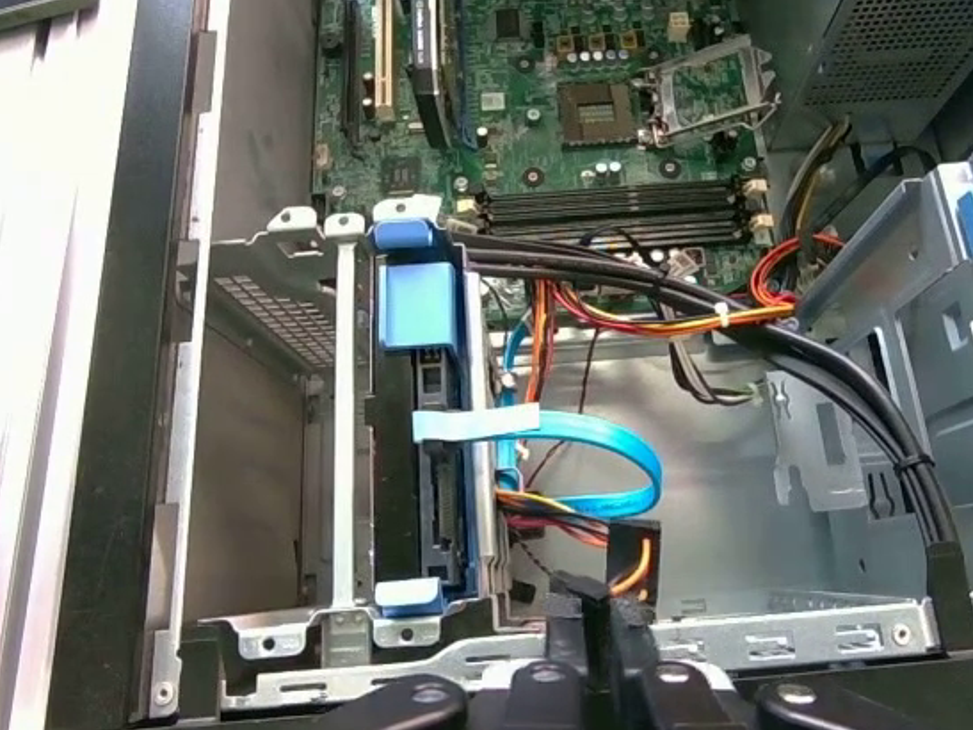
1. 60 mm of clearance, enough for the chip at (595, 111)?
Yep
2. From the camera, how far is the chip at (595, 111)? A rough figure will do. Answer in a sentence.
In camera coordinates, the chip at (595, 111) has a depth of 39 cm.
